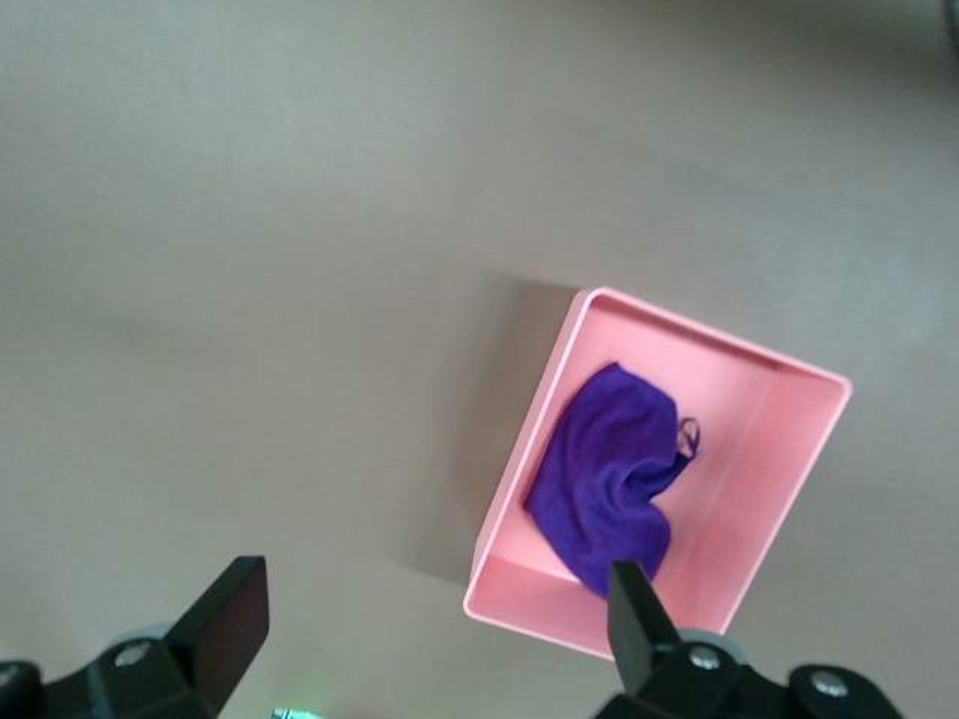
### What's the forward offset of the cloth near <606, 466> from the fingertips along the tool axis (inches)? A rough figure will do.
15 in

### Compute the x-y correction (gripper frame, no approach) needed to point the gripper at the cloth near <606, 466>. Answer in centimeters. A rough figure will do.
13 cm right, then 9 cm down

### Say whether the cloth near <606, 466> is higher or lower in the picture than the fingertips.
higher

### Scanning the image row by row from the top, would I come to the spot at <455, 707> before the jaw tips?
no

